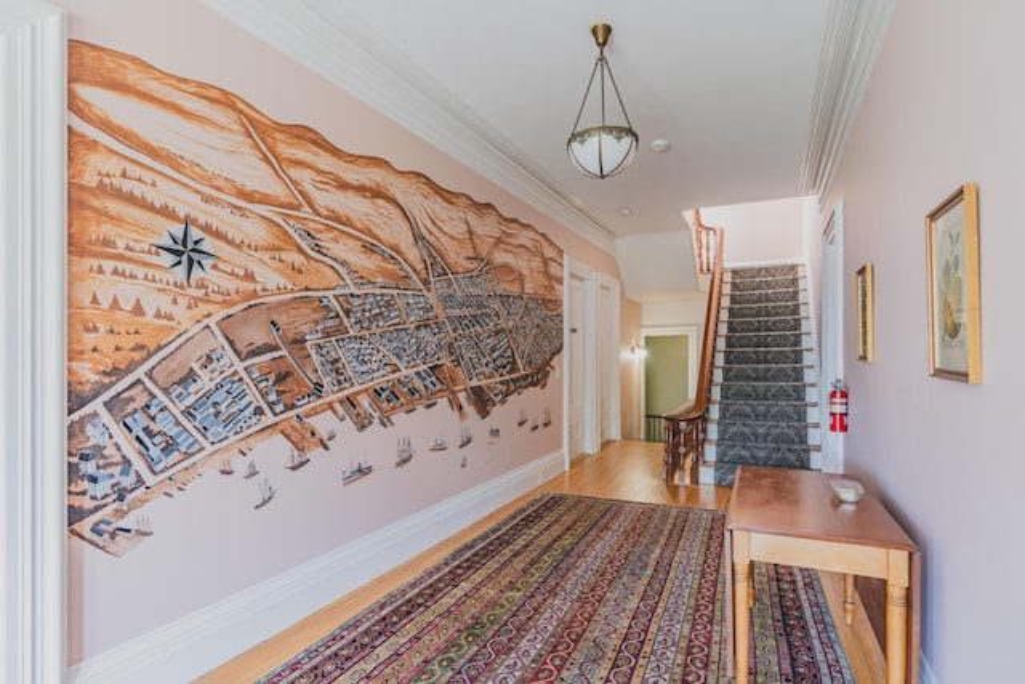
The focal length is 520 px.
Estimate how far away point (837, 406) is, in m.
3.334
